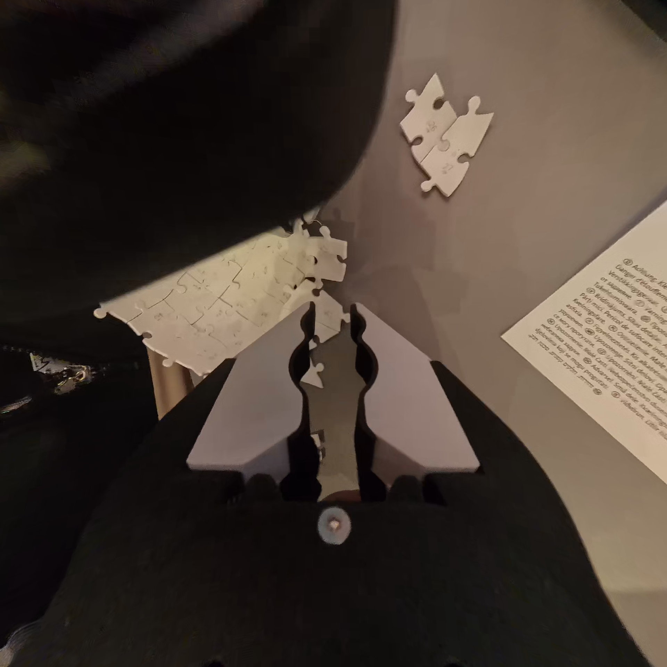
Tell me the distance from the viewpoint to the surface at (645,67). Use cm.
Roughly 11.4 centimeters.
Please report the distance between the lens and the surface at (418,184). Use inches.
It's roughly 6.2 inches from the lens.
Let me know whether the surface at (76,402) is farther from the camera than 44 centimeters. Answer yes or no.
no
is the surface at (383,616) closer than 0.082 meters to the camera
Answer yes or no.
yes
